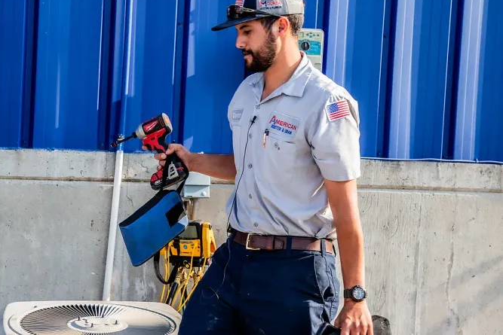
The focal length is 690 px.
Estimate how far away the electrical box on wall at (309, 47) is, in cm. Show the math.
Opposite edges: (320, 29), (318, 69)
True size ≈ 25.8 cm
Apparent size = sqrt((320 - 318)^2 + (69 - 29)^2) = 40 px
Distance = focal length * true size / apparent size = 690 * 25.8 / 40 = 445.1 cm
